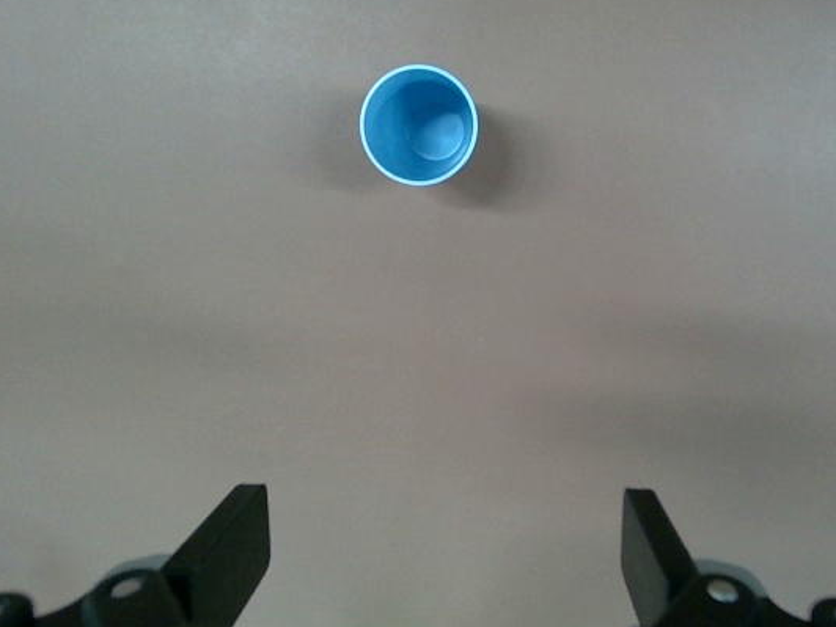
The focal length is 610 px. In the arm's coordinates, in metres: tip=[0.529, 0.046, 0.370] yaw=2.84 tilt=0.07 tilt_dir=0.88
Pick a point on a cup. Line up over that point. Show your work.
Cup: at (418, 121)
Where the gripper would land: (485, 272)
Error right in the picture ≈ -0.054 m
Error up in the picture ≈ 0.129 m
Picture right, in the arm's axes = (cos(yaw), sin(yaw)) = (cos(2.84), sin(2.84)) = (-0.955, 0.297)
Picture up, in the arm's axes = (-sin(yaw), cos(yaw)) = (-0.297, -0.955)
Move = error right × picture right + error up × picture up = -0.054 × (-0.955, 0.297) + 0.129 × (-0.297, -0.955) = (0.013, -0.139) m
Goal = tip + move = (0.529, 0.046) + (0.013, -0.139) = (0.542, -0.093) m
Distance to move = √(0.013² + (-0.139)²) = 0.140 m
Lined up already (within 0.02 m)? 0.140 ≥ 0.02, so no
